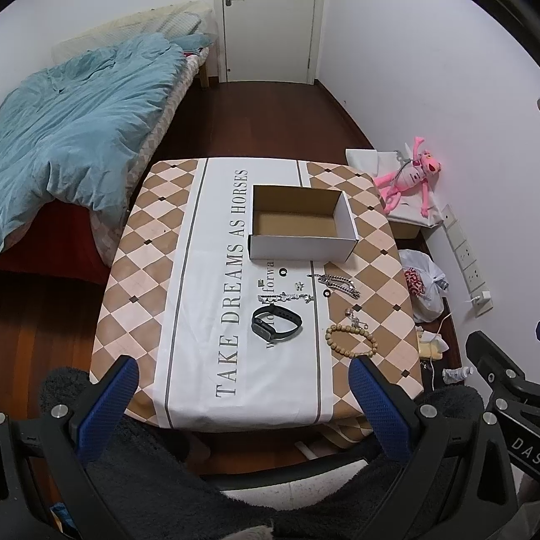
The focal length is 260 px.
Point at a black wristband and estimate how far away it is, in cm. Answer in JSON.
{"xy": [261, 329], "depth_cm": 36.3}
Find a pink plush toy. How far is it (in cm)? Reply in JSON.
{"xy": [423, 167], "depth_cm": 74.5}
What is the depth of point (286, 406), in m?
0.335
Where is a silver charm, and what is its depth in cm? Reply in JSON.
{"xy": [335, 282], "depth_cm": 42.7}
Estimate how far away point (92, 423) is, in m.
0.064
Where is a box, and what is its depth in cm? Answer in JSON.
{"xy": [296, 224], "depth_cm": 48.2}
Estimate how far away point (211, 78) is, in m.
1.870
